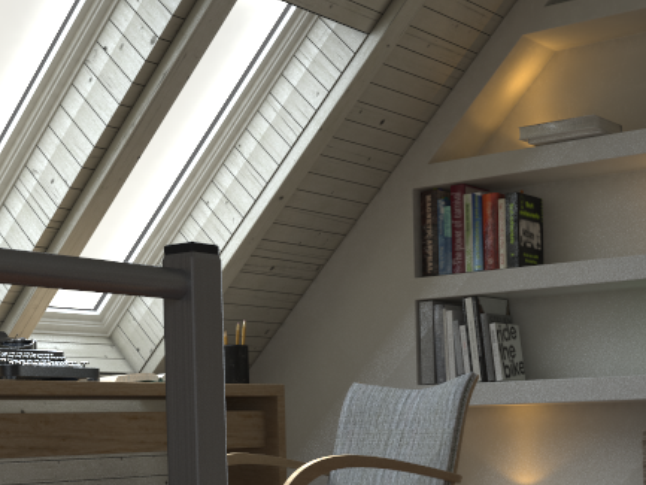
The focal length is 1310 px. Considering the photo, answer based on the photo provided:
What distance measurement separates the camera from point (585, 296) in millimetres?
3823

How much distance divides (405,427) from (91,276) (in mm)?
2028

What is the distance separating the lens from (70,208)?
3284 mm

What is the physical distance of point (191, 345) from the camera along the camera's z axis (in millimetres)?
976

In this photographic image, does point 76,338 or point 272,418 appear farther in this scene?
point 76,338

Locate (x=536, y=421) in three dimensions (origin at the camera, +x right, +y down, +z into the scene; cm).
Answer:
(64, 53, 388)

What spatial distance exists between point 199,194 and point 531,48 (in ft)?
3.43

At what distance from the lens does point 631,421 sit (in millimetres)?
3691

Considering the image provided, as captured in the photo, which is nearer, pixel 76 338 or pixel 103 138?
pixel 103 138

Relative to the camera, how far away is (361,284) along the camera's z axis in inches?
160

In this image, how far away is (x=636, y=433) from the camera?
3.68 meters

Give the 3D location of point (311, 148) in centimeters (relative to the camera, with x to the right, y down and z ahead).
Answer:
(-3, -25, 364)

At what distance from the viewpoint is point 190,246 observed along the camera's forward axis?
987 mm

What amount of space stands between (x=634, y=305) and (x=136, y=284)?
297 centimetres

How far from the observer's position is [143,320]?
12.9 ft

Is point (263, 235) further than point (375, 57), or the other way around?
point (263, 235)

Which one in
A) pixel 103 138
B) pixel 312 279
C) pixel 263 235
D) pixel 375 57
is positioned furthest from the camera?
pixel 312 279

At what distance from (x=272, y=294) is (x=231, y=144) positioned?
21.4 inches

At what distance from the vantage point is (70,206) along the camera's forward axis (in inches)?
129

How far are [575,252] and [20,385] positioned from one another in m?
1.72

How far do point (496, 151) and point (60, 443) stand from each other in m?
1.70

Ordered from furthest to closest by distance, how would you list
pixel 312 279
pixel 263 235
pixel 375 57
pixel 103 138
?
pixel 312 279 > pixel 263 235 > pixel 375 57 > pixel 103 138

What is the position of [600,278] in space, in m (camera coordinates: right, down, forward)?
(0.76, 0.10, 3.58)
